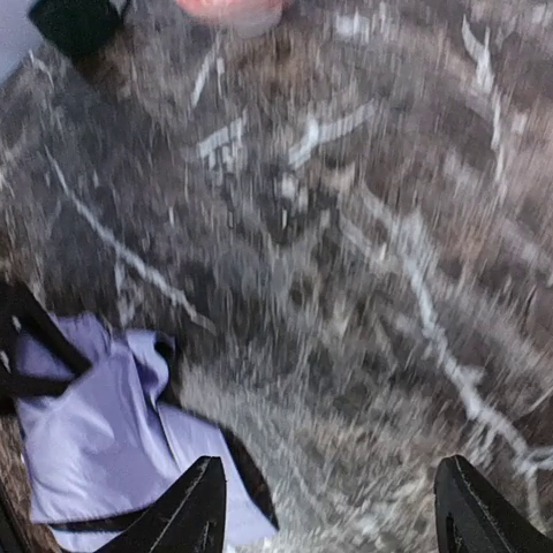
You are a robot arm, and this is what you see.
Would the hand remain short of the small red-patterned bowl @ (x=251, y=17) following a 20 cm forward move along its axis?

Yes

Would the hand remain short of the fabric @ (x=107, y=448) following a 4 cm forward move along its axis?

Yes

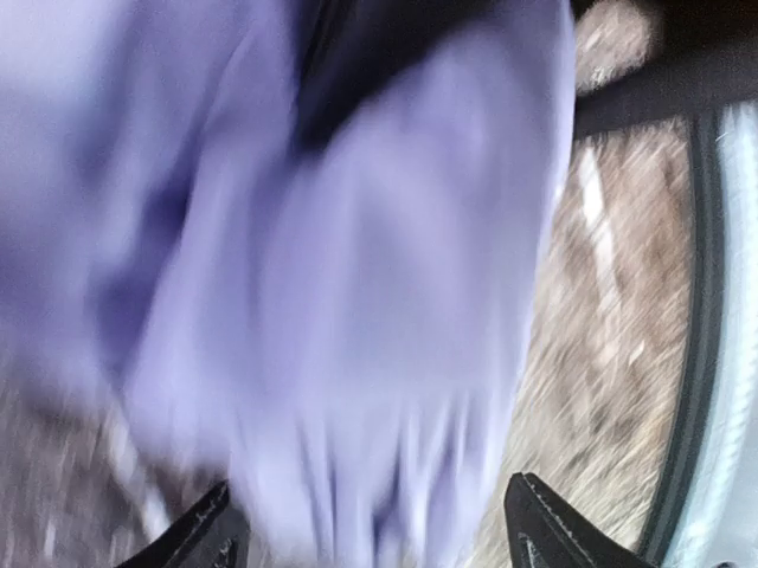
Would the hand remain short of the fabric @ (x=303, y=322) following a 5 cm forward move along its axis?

No

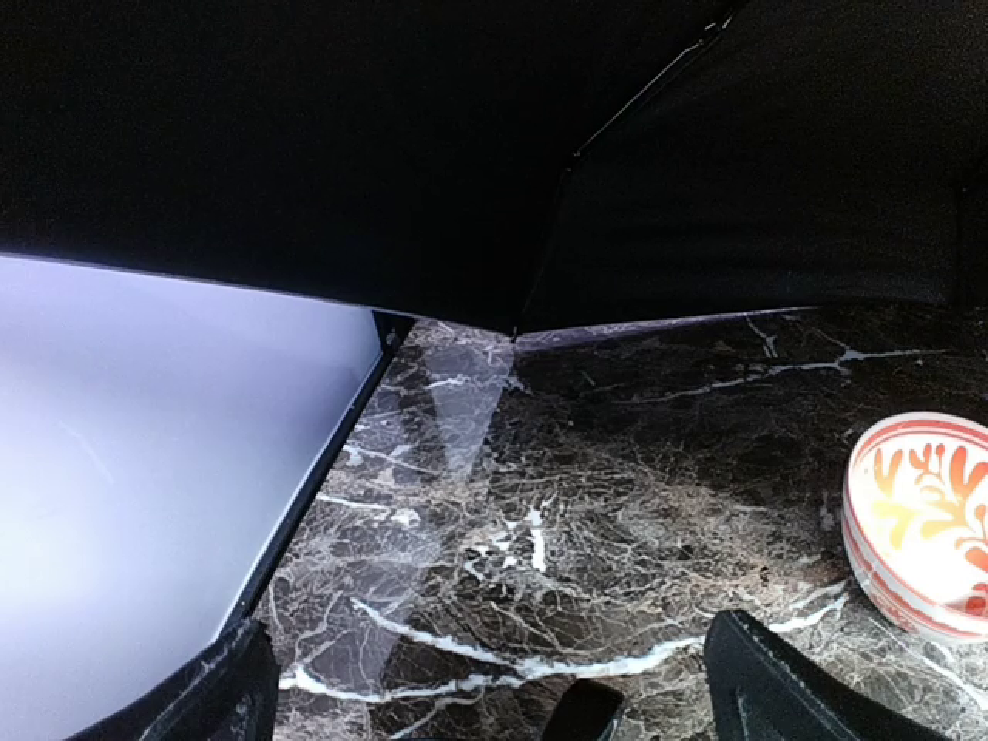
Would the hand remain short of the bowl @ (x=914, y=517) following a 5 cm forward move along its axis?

Yes

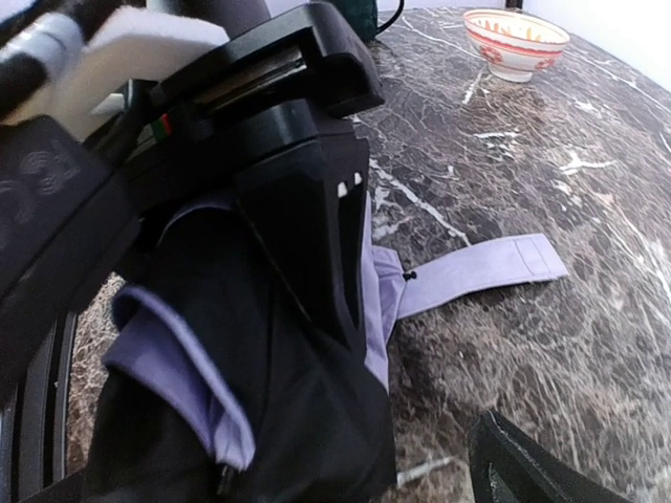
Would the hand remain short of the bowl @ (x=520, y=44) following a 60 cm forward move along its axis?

No

